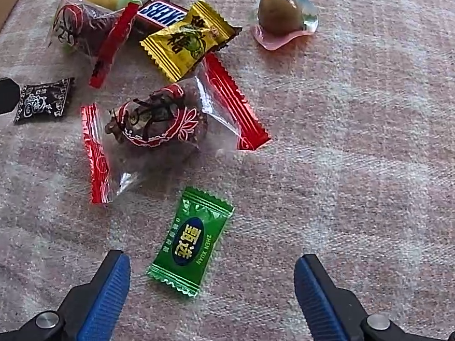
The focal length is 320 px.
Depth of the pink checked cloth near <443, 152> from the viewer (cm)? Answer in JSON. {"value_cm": 13.4}
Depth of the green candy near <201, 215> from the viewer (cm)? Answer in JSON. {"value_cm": 14.6}
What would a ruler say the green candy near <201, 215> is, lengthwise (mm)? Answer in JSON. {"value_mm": 47}
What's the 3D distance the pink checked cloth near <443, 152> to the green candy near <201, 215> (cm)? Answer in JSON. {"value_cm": 13.1}
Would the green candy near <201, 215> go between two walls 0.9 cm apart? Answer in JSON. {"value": false}
